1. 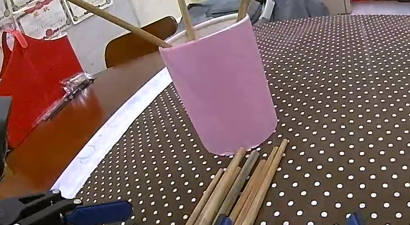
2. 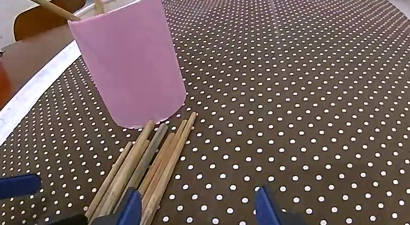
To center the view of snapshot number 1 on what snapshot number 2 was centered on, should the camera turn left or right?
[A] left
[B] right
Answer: B
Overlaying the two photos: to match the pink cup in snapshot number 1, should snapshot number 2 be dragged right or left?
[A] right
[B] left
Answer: A
